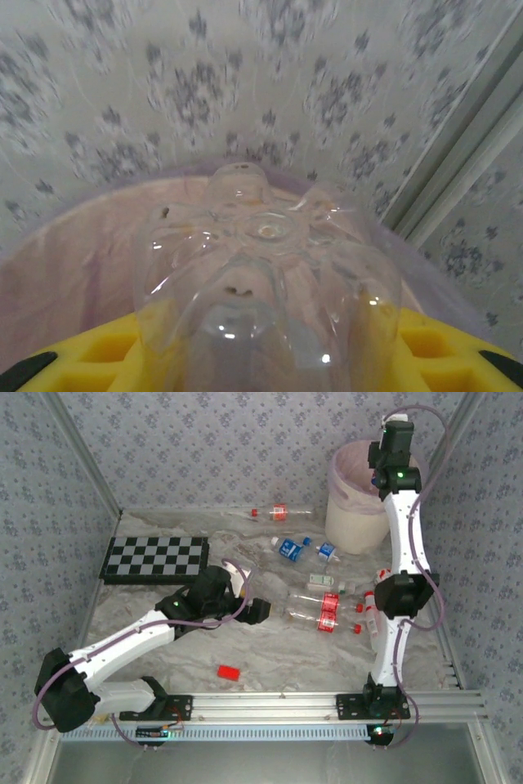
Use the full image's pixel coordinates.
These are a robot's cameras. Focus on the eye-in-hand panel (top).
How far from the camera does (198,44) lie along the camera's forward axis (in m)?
0.20

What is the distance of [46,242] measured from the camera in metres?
0.19

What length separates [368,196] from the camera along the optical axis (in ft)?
1.20

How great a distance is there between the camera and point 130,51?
195 millimetres

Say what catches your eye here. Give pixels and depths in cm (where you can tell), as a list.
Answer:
- bin [69, 274]: 20.7 cm
- clear bottle [265, 269]

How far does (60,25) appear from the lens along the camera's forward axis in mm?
176

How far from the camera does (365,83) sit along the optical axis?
0.26 m

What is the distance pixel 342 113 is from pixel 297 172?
0.226 feet

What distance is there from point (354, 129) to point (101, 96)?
20.4 centimetres

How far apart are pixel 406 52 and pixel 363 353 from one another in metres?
0.25

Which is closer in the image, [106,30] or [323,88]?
[106,30]

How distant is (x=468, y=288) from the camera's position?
336 millimetres

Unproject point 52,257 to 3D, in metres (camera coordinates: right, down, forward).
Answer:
(-0.130, 0.038, 0.195)

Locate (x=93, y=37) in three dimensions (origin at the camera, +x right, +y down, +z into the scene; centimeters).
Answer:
(-9.9, -9.3, 18.4)

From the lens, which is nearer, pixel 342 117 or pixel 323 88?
pixel 323 88

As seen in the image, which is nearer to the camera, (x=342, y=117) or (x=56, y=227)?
(x=56, y=227)

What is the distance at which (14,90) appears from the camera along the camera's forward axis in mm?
194

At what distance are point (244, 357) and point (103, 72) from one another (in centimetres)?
20.0
